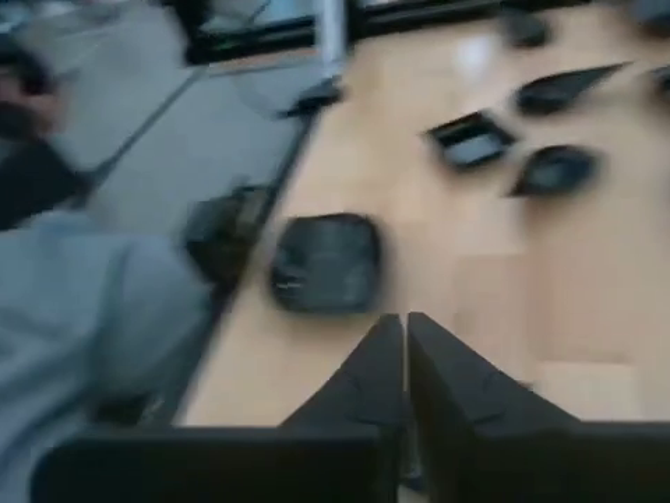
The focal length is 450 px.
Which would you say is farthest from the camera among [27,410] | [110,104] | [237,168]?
[110,104]

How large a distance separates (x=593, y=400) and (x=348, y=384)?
0.197 m

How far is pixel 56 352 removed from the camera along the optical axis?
1.580ft

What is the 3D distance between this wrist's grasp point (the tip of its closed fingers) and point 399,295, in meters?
0.184

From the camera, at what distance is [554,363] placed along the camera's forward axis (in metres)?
0.230

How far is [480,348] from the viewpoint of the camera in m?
0.248

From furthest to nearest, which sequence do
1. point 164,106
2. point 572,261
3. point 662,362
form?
point 164,106 > point 572,261 > point 662,362

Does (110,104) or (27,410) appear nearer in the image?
(27,410)

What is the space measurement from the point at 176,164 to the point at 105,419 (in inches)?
77.14

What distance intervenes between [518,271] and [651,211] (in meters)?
0.099

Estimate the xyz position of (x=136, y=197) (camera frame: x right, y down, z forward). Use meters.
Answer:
(-0.930, -0.252, 2.185)

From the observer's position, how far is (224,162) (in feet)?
7.229

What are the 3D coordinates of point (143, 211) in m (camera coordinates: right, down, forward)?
(-0.853, -0.178, 2.077)

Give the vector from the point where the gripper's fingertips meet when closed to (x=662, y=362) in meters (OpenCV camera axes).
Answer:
(0.147, 0.036, 0.106)

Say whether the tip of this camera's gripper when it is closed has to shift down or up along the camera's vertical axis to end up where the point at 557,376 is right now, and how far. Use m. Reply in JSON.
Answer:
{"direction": "down", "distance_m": 0.045}

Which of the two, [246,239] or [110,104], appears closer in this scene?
[246,239]

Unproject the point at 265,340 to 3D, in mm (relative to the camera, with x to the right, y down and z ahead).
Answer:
(-44, 57, 295)

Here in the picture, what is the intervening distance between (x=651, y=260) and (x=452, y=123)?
0.196 m

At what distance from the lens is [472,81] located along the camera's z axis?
45.9 cm

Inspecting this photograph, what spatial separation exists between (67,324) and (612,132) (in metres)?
0.556

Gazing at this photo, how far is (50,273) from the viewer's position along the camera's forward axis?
20.65 inches

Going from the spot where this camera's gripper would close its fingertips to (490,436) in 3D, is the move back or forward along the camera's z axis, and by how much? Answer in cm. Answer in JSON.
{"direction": "back", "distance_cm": 5.4}

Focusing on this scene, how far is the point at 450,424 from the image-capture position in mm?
68

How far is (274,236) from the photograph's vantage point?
14.47 inches

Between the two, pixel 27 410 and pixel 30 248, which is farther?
pixel 30 248

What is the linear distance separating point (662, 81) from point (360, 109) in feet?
0.892

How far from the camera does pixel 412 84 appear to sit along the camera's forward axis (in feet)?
1.602
